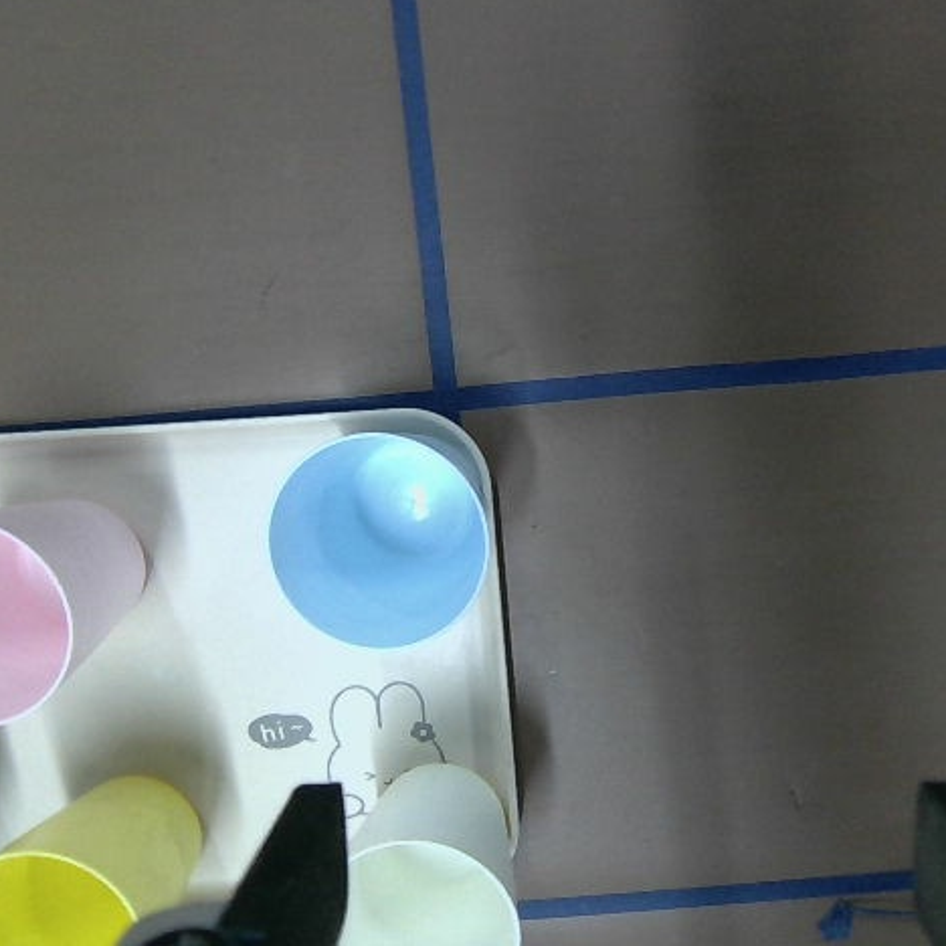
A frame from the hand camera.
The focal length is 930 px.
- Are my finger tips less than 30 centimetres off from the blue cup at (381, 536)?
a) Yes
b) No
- a
